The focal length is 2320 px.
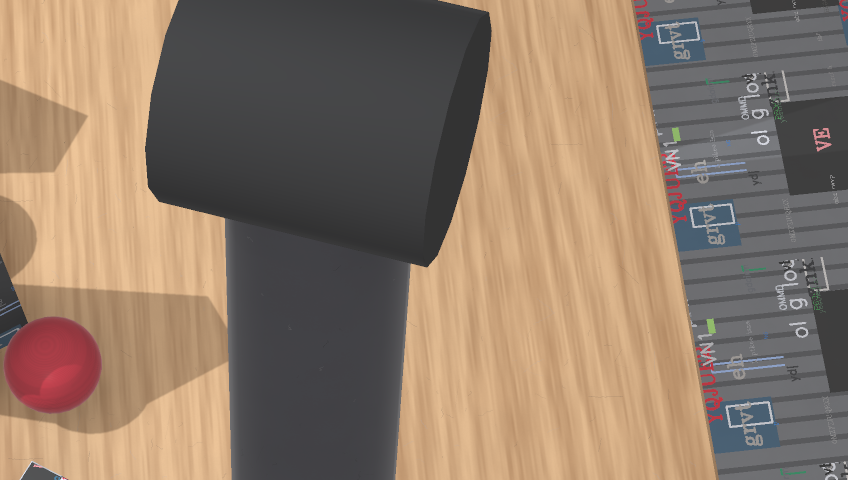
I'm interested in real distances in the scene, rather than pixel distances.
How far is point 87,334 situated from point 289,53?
1.860 feet

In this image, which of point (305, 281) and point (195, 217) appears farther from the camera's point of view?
point (195, 217)

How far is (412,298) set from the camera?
1.401 m

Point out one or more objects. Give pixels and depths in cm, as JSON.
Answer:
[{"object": "ball", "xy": [52, 365], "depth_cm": 132.5}]

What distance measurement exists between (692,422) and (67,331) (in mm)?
368

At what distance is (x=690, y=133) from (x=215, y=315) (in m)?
1.083

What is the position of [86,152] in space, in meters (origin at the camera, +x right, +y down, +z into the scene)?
(-0.211, -0.055, 1.449)

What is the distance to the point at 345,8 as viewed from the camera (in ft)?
2.708

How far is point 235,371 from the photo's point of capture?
0.960 metres

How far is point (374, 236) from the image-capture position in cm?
83.0

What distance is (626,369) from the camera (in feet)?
4.521

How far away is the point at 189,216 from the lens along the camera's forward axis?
1.428m

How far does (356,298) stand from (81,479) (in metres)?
0.505

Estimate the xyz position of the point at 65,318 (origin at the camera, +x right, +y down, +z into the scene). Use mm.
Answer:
(-209, 46, 1351)

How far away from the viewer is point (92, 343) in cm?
134.6

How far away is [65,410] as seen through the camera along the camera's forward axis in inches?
53.02

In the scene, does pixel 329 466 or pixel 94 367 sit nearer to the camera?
pixel 329 466

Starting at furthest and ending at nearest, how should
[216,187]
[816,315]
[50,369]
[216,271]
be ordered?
[816,315], [216,271], [50,369], [216,187]
